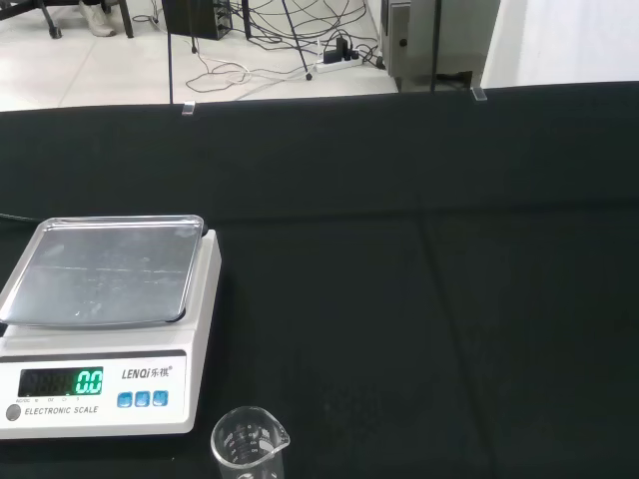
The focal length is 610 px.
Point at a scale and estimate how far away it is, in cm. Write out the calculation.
Pixel: (107, 298)
Opposite edges: (7, 327), (209, 327)
Apparent size = 209 − 7 = 202 px
True size ≈ 18.8 cm
Distance from the camera = focal length × true size / apparent size = 610 × 18.8 / 202 = 56.8 cm
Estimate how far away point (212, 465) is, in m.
0.538
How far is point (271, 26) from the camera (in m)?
3.116
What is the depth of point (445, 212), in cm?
79.9
